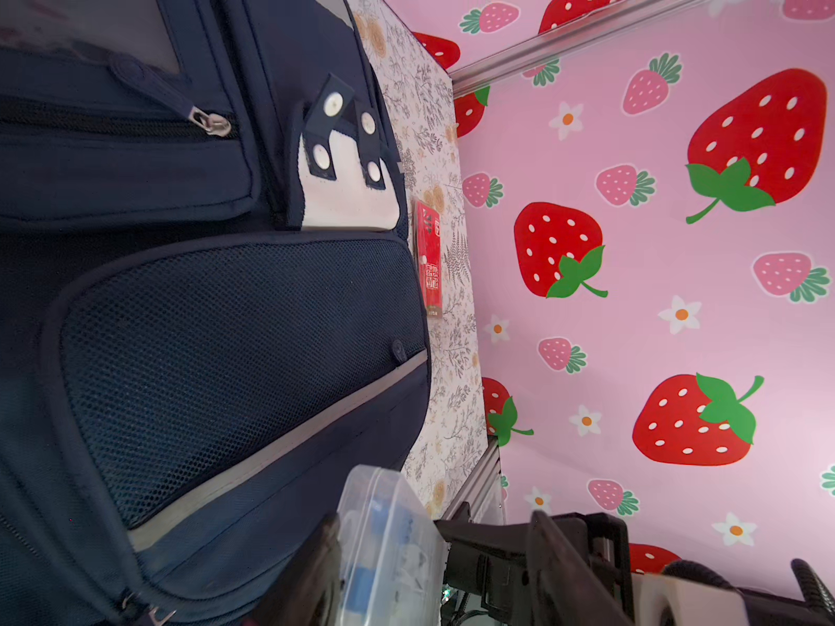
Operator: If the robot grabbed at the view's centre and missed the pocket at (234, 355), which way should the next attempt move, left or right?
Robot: Left.
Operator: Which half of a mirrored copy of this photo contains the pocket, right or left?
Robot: Right.
